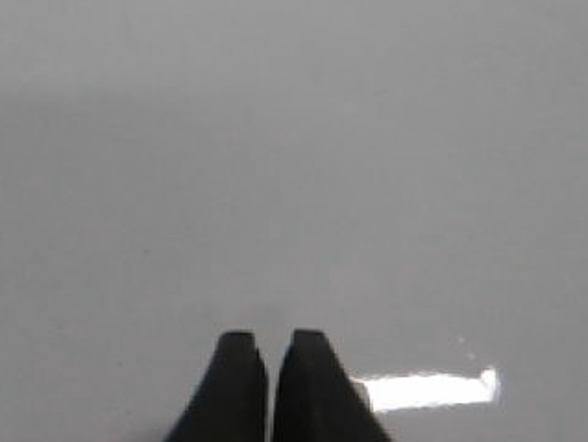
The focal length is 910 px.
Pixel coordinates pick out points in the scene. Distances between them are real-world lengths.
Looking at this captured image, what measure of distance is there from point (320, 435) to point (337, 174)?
0.07m

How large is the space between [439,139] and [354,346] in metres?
0.04

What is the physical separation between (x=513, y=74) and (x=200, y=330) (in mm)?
67

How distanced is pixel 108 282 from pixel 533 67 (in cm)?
7.9

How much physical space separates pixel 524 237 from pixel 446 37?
0.04 m

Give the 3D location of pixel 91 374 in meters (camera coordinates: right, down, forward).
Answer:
(-0.033, 0.025, 0.149)

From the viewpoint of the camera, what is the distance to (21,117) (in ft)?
0.50

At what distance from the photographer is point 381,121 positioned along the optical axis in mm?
152

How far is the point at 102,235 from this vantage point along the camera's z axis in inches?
5.91

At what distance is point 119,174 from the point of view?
15.1 centimetres

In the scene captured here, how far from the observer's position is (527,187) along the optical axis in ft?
0.50

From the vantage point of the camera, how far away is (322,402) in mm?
95

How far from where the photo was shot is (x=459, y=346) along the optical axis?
5.91 inches

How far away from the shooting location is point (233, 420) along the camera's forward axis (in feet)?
0.30

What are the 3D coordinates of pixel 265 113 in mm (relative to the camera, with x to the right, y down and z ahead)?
(-5, -18, 152)

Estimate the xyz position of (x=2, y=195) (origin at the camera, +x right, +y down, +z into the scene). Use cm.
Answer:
(-4.8, -0.4, 15.0)

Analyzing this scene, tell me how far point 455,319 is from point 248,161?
42 millimetres

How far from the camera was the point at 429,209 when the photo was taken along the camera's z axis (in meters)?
0.15
